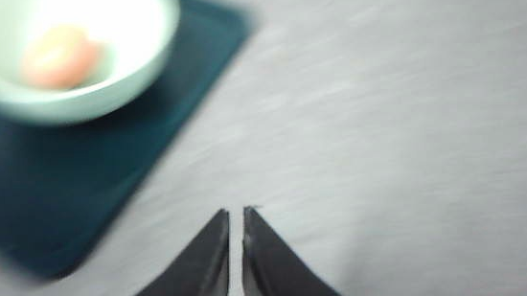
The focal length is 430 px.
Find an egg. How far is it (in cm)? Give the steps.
Location: (59, 61)
Opposite edges: (32, 85), (86, 35)
Size in the image = sqrt((86 - 32)^2 + (85 - 35)^2) = 74 px
True size ≈ 5.3 cm
Depth = focal length * true size / size in the image = 430 * 5.3 / 74 = 30.8 cm
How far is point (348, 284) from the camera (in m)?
0.256
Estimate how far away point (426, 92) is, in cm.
35.5
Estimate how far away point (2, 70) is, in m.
0.311
